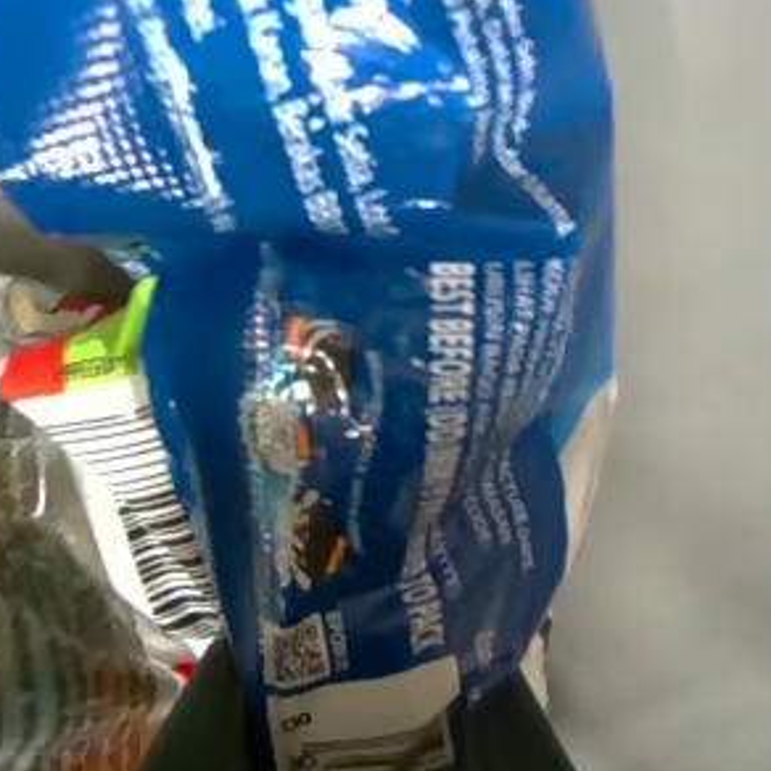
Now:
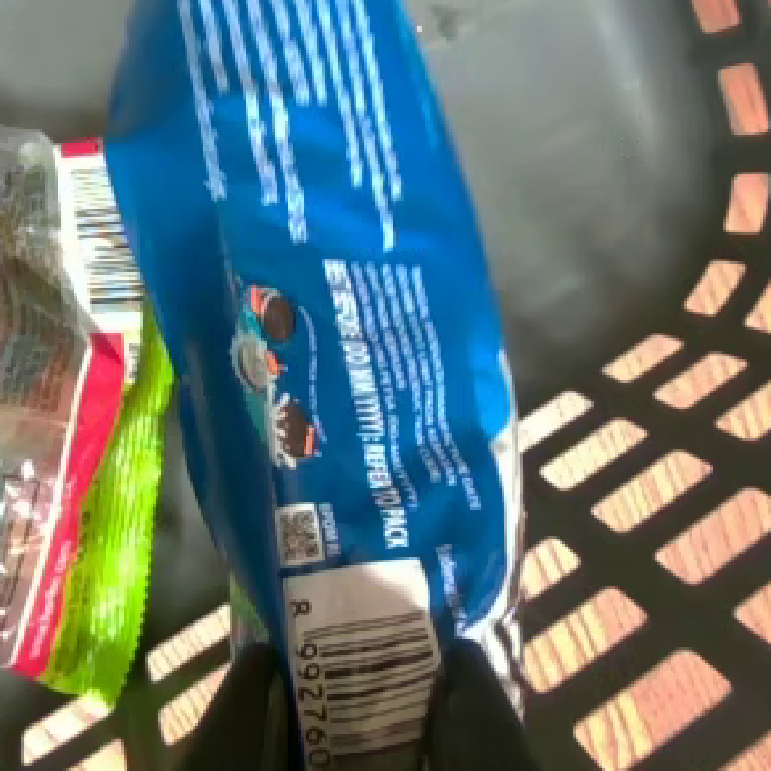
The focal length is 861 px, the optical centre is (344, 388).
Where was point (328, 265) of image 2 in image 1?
moved
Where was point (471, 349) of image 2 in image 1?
moved
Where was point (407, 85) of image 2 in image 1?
moved
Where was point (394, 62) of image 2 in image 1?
moved
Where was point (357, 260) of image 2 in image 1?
moved
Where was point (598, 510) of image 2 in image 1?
out of view
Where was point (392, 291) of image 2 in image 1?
moved
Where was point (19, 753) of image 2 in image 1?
out of view
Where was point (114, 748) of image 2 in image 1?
out of view
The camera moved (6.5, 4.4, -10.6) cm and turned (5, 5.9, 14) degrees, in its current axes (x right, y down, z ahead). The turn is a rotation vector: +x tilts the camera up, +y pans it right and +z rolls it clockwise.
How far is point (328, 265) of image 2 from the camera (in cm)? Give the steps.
In image 1: it moved, so can't triangulate
Estimated depth ~ 7.4 cm
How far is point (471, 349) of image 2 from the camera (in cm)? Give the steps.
In image 1: it moved, so can't triangulate
Estimated depth ~ 7.9 cm
